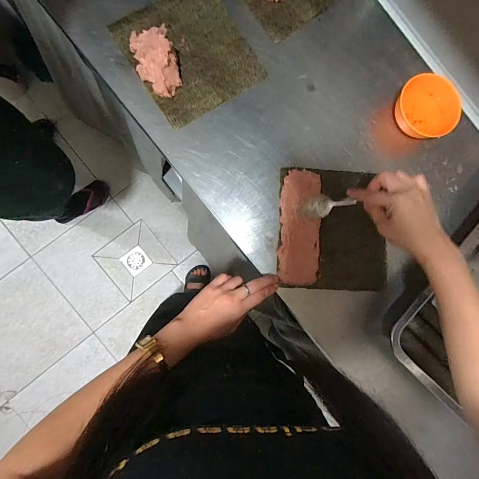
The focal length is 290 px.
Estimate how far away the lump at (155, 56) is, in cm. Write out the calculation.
Edges: (151, 27), (171, 98)
True span ≈ 11.4 cm
Span in the image = √((171 − 151)² + (98 − 27)²) = 74 px
Depth = focal length × true span ÷ span in the image = 290 × 11.4 ÷ 74 = 44.7 cm
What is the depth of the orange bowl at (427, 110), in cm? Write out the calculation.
Edges: (394, 108), (462, 108)
True span ≈ 11.6 cm
Span in the image = 462 − 394 = 68 px
Depth = focal length × true span ÷ span in the image = 290 × 11.6 ÷ 68 = 49.5 cm
